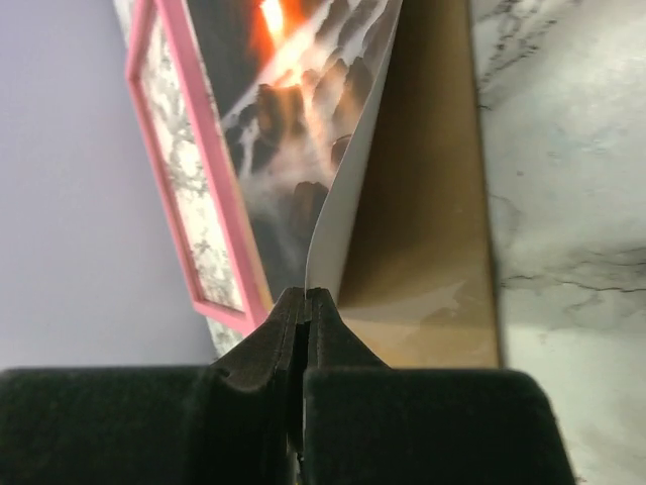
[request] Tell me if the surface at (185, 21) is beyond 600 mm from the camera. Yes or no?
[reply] no
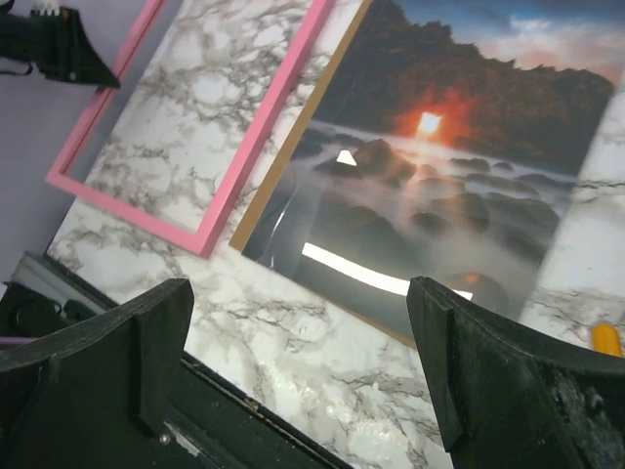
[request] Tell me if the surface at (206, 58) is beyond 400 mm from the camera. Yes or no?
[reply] yes
